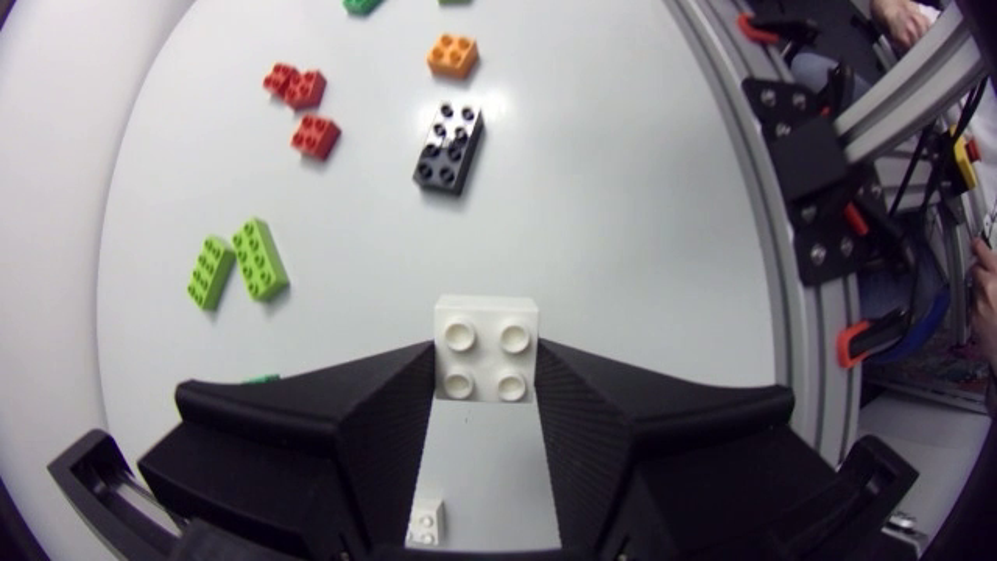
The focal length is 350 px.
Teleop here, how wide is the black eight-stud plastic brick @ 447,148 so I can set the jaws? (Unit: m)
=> 0.035
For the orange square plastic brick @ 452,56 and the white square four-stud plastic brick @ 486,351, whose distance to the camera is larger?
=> orange square plastic brick
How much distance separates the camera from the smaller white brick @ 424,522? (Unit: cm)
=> 18.6
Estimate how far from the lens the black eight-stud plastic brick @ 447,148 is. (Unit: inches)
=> 9.1
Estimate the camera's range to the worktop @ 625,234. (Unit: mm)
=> 224
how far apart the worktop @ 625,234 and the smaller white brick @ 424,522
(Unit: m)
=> 0.240
